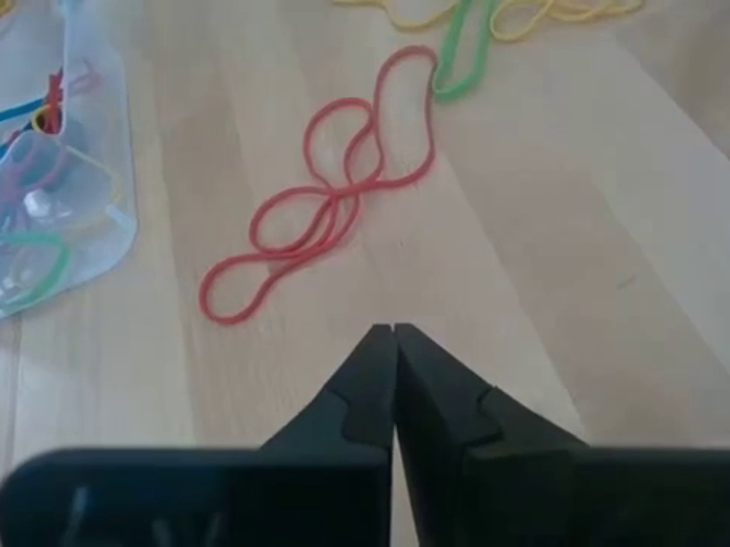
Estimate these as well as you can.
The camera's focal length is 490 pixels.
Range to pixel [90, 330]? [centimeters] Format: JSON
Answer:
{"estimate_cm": 23.8}
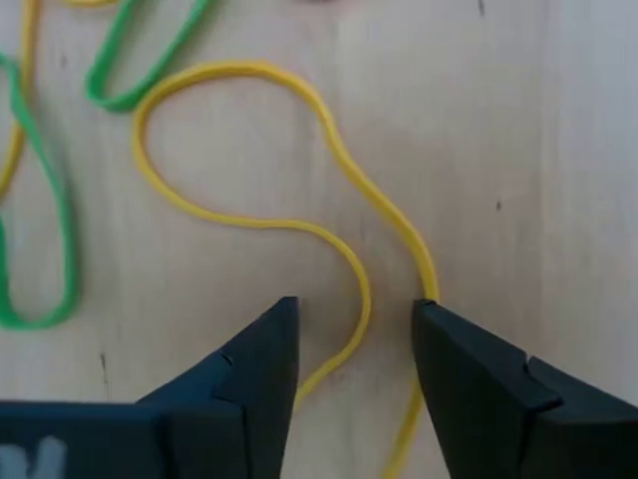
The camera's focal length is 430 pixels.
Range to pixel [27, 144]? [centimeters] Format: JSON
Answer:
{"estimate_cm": 9.9}
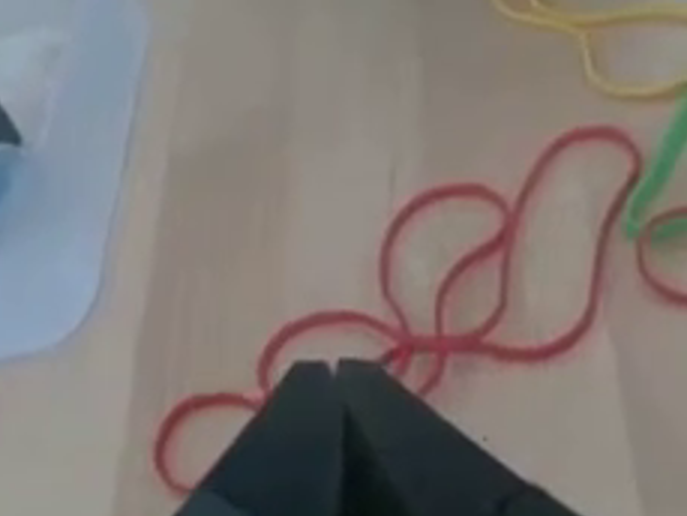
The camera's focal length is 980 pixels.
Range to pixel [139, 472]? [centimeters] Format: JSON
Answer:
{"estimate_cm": 27.8}
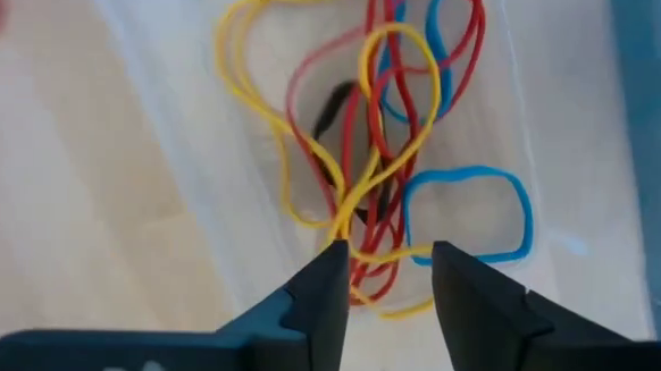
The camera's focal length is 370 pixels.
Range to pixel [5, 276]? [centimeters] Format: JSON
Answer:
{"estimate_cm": 16.5}
